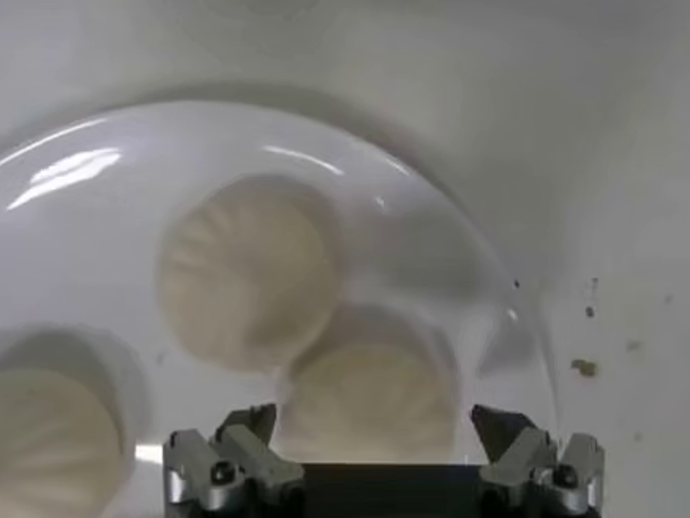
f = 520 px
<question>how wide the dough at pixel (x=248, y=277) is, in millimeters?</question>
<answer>Close to 81 mm.</answer>
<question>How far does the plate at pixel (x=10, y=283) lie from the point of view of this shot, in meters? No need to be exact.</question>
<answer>0.22 m from the camera.</answer>
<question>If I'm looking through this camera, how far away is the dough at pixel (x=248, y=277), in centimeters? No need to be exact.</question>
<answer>Somewhere near 24 cm.</answer>
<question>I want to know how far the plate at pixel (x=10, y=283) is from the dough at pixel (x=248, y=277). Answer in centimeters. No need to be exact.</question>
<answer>It comes to 10 cm.</answer>
